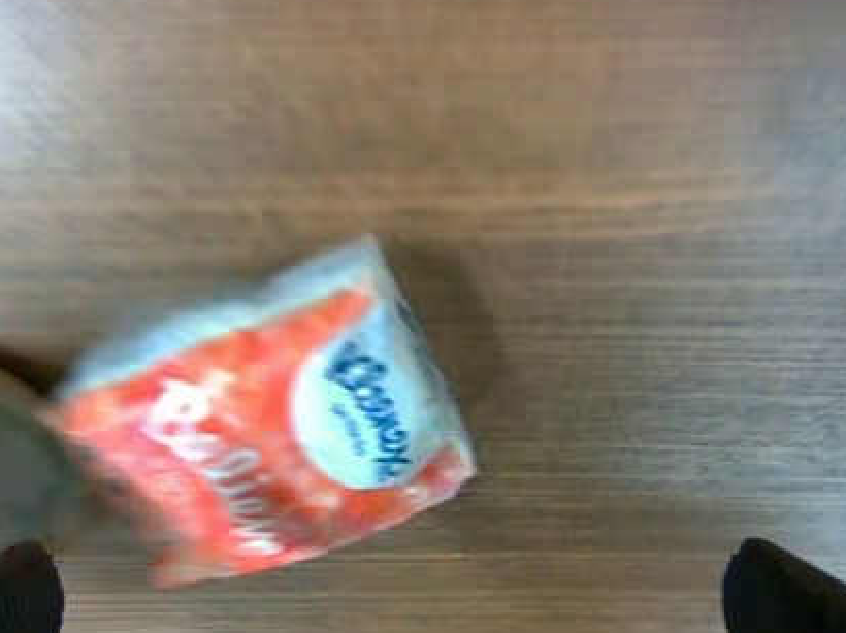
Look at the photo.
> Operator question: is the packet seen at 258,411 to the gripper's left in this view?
yes
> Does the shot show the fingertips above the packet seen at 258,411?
no
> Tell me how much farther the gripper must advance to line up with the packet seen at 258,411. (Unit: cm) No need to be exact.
4 cm
